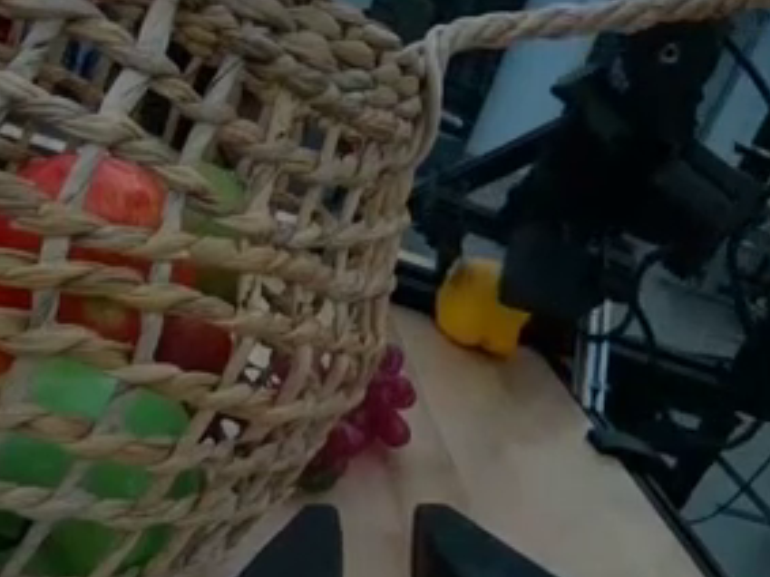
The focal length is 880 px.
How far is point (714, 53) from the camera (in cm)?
54.5
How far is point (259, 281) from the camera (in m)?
0.25
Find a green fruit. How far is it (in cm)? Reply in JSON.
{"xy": [72, 387], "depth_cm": 21.2}
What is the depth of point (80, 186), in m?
0.20
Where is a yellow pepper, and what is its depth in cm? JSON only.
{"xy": [477, 322], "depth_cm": 72.4}
